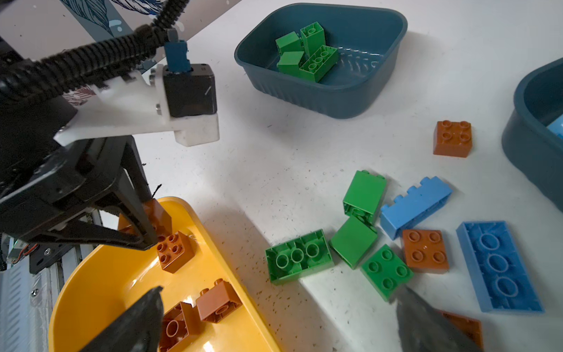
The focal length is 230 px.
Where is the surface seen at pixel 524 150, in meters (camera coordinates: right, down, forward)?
(0.221, -0.022, 0.214)

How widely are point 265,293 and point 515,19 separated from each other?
1.627ft

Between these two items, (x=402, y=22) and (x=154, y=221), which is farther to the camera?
(x=402, y=22)

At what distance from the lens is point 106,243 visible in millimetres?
181

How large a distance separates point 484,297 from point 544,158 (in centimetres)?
12.0

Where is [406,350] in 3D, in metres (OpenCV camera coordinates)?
(0.045, 0.059, 0.088)

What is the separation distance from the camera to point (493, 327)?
7.51 inches

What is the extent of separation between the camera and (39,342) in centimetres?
29.3

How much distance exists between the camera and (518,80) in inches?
11.32

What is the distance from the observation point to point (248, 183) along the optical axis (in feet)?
1.072

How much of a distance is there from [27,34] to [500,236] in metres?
0.845

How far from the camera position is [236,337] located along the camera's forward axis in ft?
0.777

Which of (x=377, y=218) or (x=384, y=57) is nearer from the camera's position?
(x=377, y=218)

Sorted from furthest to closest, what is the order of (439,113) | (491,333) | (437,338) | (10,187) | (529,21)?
1. (529,21)
2. (439,113)
3. (491,333)
4. (10,187)
5. (437,338)

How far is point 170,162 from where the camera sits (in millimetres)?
395

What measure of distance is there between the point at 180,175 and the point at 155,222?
0.561 feet

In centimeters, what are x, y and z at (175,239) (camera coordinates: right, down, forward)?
(-12.7, 7.0, 28.6)

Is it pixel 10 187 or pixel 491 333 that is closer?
pixel 10 187

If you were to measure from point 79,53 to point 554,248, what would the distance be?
356 millimetres

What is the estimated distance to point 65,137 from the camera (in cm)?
13.6

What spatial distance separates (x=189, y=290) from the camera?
0.897 ft

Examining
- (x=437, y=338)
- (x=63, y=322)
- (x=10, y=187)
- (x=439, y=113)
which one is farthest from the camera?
(x=439, y=113)

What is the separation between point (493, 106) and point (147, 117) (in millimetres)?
366
